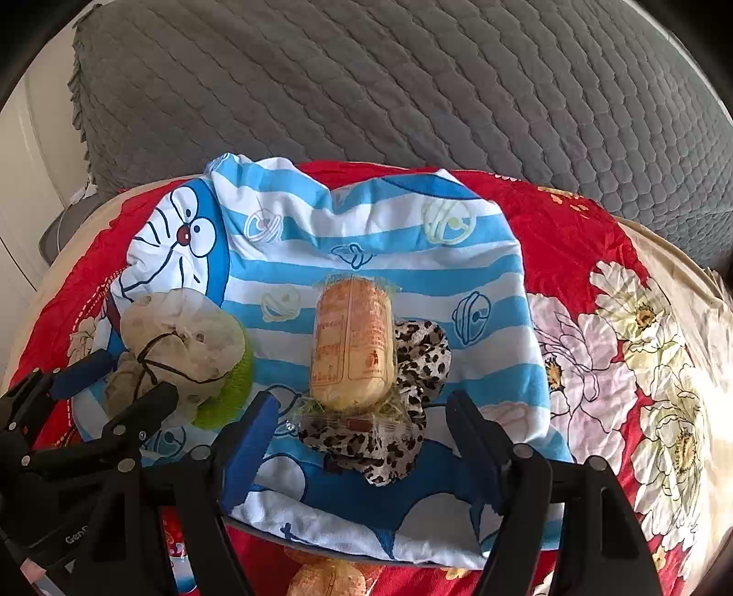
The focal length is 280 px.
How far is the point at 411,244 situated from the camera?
0.196 metres

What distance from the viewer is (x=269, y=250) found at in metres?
0.228

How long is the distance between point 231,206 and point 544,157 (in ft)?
1.573

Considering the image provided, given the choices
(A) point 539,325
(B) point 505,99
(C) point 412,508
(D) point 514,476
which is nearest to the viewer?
(D) point 514,476

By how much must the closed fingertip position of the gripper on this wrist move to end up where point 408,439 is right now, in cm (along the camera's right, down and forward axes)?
(2.2, 2.6, 0.7)

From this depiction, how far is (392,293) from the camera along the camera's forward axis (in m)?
0.213

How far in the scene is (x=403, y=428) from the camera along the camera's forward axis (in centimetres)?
13.6

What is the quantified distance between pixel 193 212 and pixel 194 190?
0.064 ft

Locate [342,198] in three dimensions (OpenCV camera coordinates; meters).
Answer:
(-0.017, -0.095, 0.205)

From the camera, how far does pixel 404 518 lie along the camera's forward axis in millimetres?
123

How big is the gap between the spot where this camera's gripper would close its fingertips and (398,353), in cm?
3.6

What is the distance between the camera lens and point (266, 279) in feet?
0.756

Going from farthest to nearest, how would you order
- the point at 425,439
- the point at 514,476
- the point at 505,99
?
1. the point at 505,99
2. the point at 425,439
3. the point at 514,476

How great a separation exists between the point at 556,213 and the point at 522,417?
0.280 meters

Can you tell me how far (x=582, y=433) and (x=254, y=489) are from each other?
0.679 feet

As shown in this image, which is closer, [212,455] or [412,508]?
[212,455]

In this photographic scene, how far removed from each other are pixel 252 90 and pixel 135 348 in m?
0.432

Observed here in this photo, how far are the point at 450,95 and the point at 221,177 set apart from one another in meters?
0.351

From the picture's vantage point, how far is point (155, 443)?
0.135 m

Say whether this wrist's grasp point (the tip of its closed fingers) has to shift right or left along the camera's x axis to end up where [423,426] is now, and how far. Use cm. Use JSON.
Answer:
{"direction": "right", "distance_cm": 3.1}

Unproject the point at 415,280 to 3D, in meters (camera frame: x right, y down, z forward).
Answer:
(0.040, -0.031, 0.215)

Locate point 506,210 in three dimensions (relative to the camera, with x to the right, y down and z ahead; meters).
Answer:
(0.159, -0.124, 0.270)

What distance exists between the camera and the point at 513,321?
0.145 m

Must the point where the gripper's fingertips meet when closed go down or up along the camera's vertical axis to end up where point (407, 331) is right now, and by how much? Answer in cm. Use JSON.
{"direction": "up", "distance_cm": 3.0}

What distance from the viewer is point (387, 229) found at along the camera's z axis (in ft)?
0.634

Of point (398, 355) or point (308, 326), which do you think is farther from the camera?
point (308, 326)
